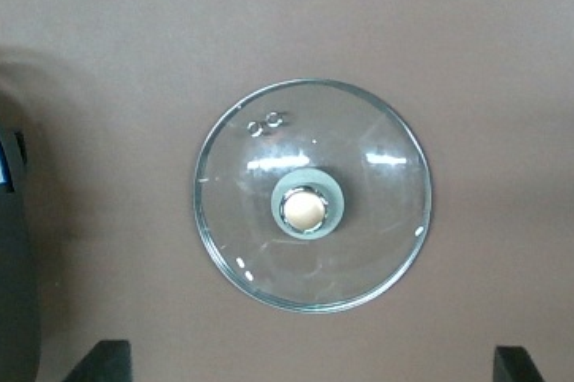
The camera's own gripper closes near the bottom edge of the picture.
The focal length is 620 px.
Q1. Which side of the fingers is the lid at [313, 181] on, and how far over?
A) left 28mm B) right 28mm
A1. A

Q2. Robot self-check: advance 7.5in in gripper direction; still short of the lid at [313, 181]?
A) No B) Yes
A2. B

